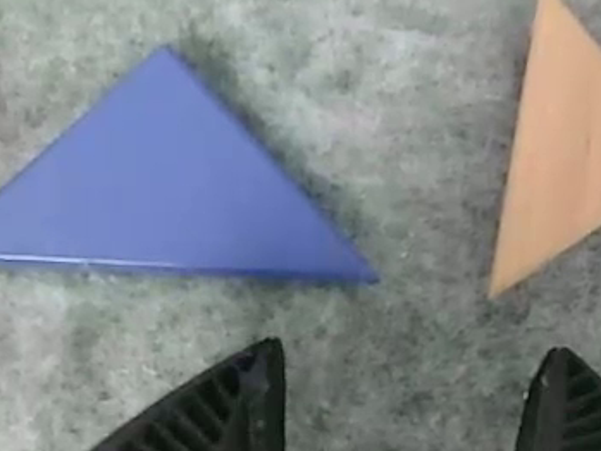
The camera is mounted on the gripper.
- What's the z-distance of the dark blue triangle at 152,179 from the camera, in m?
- 0.117 metres
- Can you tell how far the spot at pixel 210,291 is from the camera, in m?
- 0.123 metres
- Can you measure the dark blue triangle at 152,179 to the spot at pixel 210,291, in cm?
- 2.0 centimetres
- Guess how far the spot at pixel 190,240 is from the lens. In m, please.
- 0.117 metres
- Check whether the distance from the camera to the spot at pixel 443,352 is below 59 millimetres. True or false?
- false
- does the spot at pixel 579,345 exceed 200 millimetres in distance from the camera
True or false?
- false
